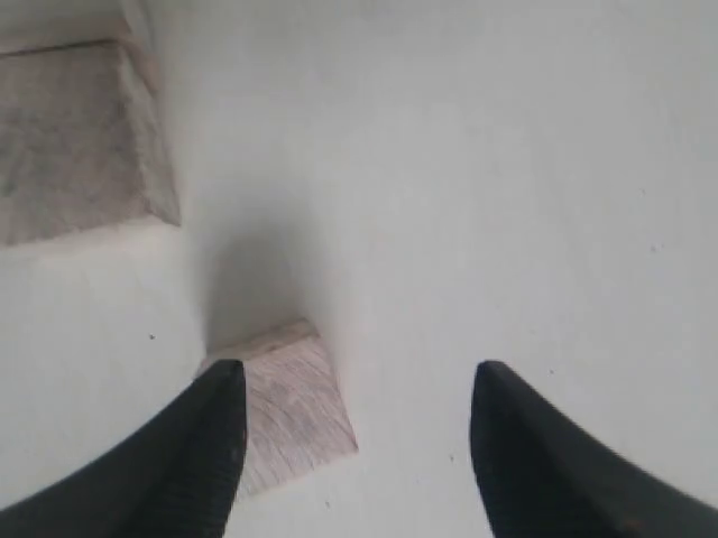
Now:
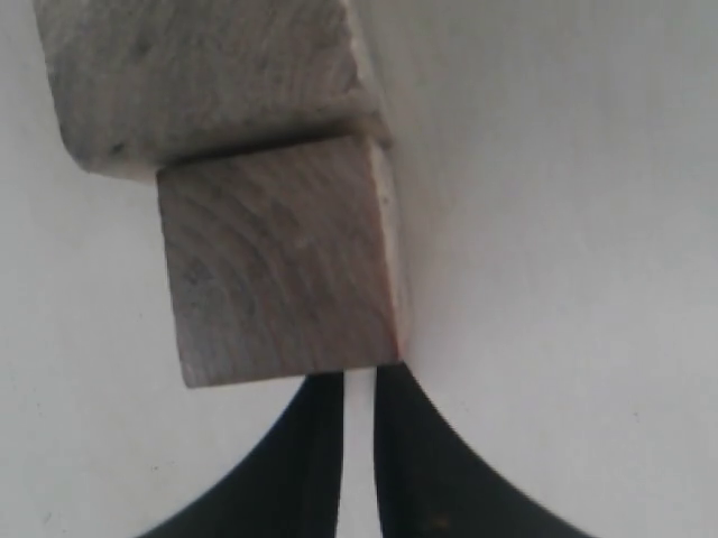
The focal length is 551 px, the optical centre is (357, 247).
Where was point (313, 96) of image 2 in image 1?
[123, 218]
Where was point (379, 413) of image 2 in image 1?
on the gripper
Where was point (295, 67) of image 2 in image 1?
[112, 202]
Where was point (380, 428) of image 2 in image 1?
on the gripper
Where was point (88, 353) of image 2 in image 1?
out of view
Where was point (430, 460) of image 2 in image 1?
on the gripper
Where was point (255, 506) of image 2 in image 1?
on the gripper
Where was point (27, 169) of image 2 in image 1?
out of view
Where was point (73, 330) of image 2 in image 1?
out of view
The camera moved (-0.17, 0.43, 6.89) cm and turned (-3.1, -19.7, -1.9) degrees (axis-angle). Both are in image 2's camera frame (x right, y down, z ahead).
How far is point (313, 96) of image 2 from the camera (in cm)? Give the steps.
Same point in image 1: (123, 218)
Lens distortion: small
Without the rotation = (123, 218) rotated by (3.1, 19.7, 1.9) degrees = (326, 187)
Shift in y = 187 - 96 = 91 px
Pixels from centre = 187 - 247 = -60 px
Depth = (focal length · move down - pixels from centre · move ahead) / shift = (551 · 0.43 - (-60) · 6.89) / 91 = (236.93 - (-413.4)) / 91 = 650.33 / 91 = 7.1 cm
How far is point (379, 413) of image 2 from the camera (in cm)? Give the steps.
Same point in image 1: it moves with the camera, so can't triangulate
Depth by eye ≈ 10.4 cm
